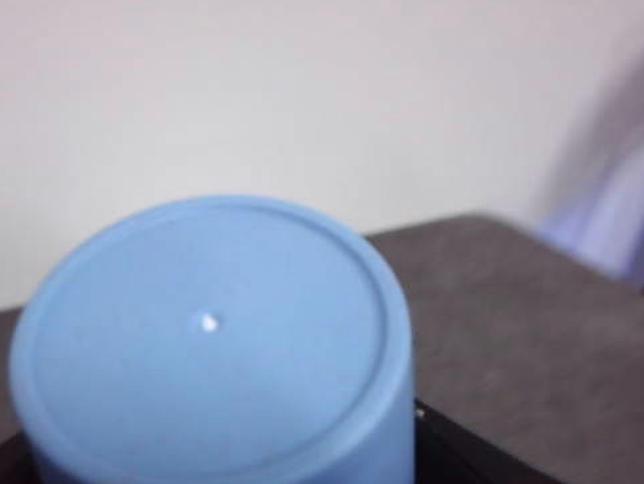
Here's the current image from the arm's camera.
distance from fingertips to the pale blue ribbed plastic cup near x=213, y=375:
5 centimetres.
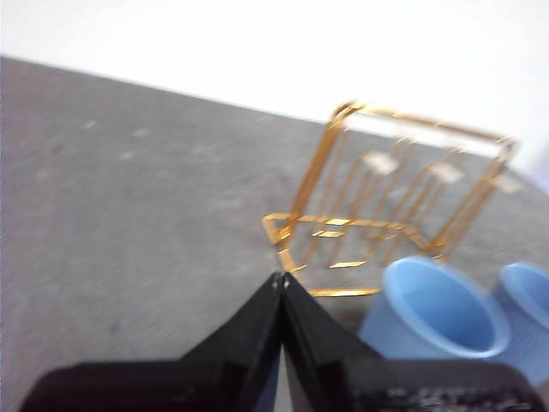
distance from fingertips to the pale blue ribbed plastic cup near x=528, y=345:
27 centimetres.
